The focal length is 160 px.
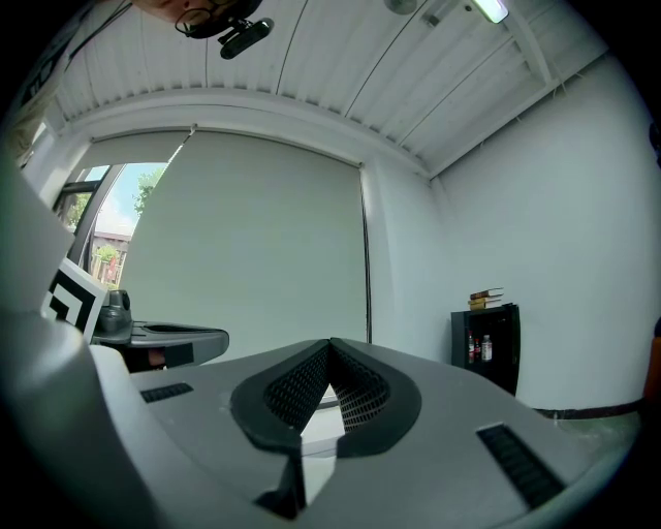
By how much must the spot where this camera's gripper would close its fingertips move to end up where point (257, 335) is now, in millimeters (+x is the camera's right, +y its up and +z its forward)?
(-411, -355, 691)

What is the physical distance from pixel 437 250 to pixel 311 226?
126.3 centimetres

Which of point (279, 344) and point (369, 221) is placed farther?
point (369, 221)

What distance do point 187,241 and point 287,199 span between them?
0.752m

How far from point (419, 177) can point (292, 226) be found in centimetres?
182.8

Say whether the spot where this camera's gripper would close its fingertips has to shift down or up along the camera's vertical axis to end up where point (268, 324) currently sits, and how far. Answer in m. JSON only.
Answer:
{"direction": "down", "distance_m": 0.303}

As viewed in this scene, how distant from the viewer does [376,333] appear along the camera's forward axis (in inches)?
41.50

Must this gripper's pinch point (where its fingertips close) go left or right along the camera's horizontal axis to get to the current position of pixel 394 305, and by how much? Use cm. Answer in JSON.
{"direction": "right", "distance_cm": 42.4}

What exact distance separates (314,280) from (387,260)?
21.25 inches

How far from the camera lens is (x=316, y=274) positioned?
105.1 centimetres

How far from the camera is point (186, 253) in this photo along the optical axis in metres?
0.748

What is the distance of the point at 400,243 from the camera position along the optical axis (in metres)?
1.166

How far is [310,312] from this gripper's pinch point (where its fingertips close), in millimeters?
898

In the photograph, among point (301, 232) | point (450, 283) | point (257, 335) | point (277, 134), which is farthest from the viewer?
point (450, 283)

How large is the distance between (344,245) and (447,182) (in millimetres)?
1753

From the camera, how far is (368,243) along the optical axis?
4.300 ft

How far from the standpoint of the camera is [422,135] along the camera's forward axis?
139.9 centimetres

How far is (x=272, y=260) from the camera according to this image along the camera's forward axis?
95.8 cm

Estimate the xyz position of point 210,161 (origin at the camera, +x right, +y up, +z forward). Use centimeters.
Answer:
(-97.5, 82.4, 93.8)

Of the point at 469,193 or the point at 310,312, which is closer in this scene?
the point at 310,312

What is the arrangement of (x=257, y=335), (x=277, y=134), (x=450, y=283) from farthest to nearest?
(x=450, y=283), (x=277, y=134), (x=257, y=335)

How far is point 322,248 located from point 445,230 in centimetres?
157.5

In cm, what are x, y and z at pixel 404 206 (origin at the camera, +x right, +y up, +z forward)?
(69.3, 54.6, 135.1)

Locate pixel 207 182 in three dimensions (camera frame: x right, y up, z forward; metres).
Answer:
(-0.915, 0.602, 0.897)

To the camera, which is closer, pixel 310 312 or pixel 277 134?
pixel 310 312

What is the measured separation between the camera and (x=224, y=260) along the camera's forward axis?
839 mm

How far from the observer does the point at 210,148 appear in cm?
96.1
